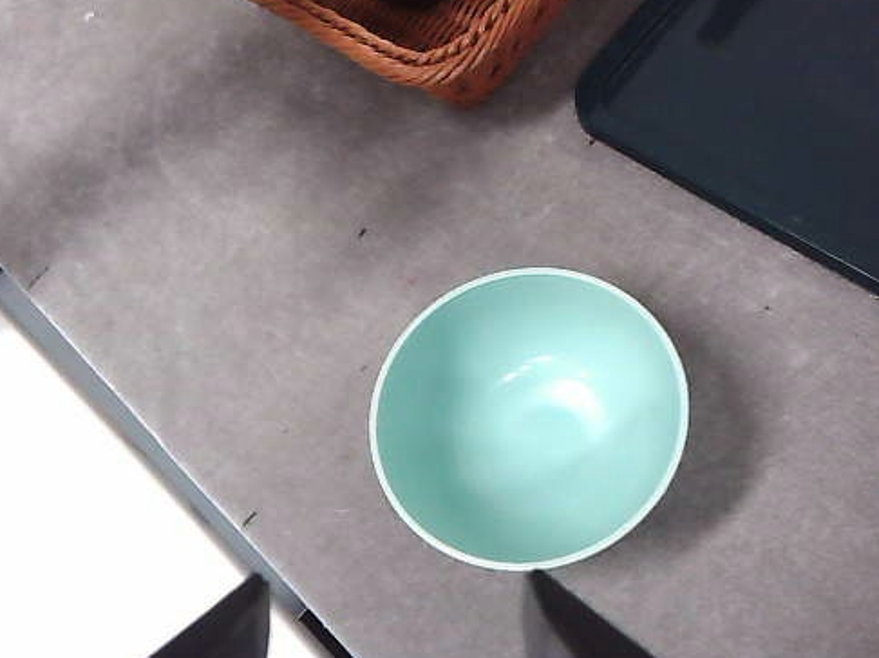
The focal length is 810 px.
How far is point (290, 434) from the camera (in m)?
0.399
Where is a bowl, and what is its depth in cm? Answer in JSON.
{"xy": [529, 407], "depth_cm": 36.3}
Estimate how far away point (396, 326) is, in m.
0.401
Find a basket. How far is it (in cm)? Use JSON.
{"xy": [456, 49], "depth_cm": 36.6}
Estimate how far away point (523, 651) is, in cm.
32.9
